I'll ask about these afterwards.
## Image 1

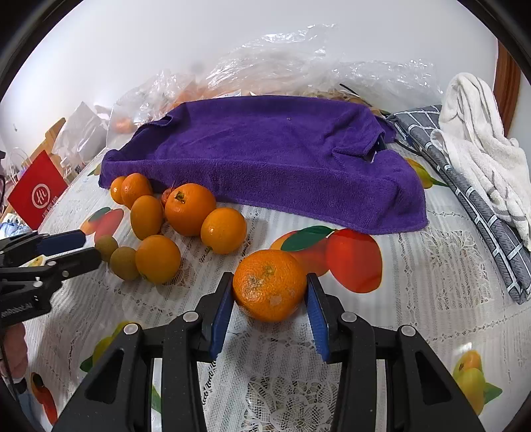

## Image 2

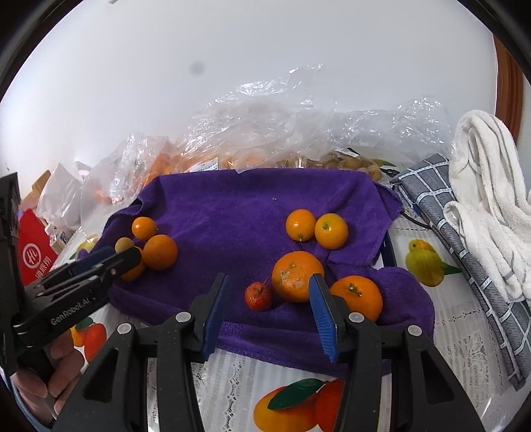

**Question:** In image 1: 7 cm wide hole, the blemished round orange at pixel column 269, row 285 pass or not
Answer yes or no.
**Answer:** yes

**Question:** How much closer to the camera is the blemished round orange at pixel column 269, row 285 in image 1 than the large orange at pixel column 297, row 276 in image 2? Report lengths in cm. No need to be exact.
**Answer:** 4 cm

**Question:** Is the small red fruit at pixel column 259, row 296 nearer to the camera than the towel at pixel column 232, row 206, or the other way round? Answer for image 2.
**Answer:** the small red fruit

